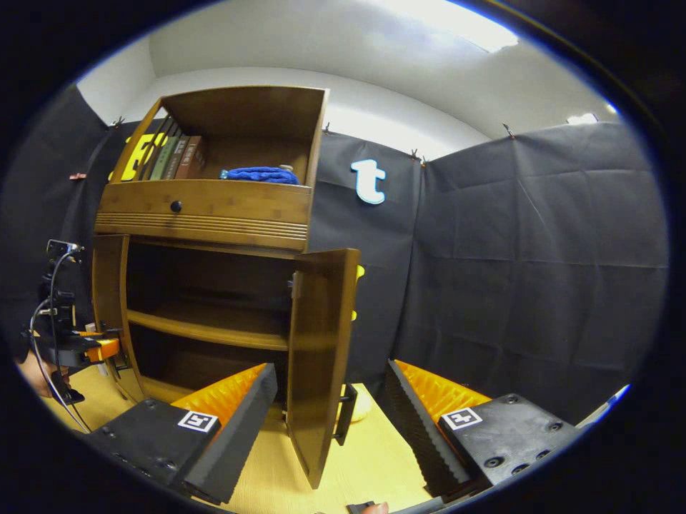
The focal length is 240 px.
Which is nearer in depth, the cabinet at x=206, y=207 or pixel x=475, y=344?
the cabinet at x=206, y=207

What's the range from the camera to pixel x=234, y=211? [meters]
0.409m

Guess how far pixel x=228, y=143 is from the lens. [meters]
0.768m

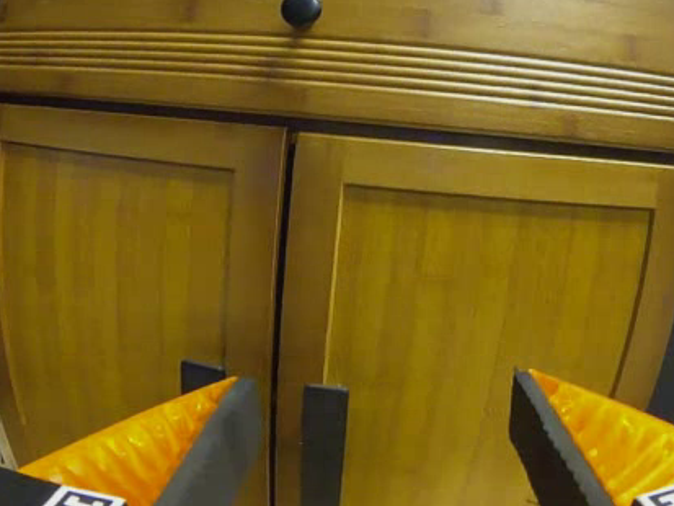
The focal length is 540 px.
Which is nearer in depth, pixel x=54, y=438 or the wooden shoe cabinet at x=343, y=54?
the wooden shoe cabinet at x=343, y=54

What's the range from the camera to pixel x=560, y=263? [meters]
0.320m

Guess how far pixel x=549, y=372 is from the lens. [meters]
0.340m

